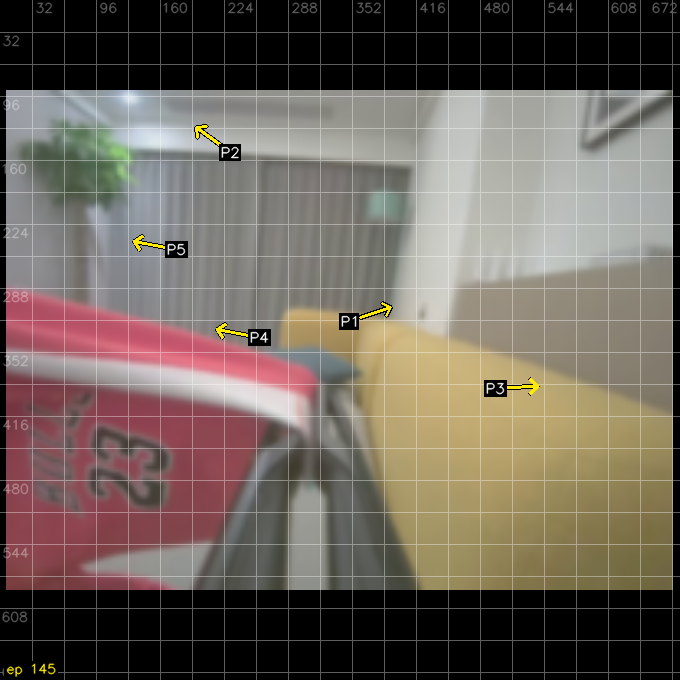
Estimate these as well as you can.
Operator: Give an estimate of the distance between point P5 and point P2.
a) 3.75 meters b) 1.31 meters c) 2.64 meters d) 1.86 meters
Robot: b
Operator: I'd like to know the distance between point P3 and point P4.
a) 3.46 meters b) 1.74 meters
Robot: a
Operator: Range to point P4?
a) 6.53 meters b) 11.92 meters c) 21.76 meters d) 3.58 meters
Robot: d
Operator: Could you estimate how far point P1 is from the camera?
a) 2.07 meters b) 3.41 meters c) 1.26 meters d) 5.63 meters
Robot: b
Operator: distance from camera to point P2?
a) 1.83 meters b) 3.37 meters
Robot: b
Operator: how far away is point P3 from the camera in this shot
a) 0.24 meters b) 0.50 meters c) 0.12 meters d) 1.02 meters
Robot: b
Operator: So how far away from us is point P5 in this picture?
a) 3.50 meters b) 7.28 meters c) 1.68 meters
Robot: a
